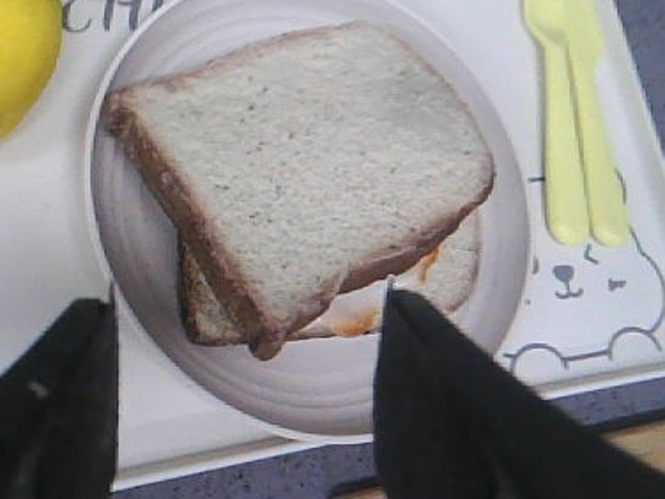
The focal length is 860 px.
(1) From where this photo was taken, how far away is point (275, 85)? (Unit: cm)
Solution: 33.1 cm.
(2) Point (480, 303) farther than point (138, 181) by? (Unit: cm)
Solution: 5.8 cm.
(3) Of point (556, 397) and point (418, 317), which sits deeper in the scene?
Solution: Point (556, 397).
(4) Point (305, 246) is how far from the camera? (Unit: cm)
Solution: 30.5 cm.
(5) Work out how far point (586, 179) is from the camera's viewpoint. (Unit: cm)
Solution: 44.0 cm.
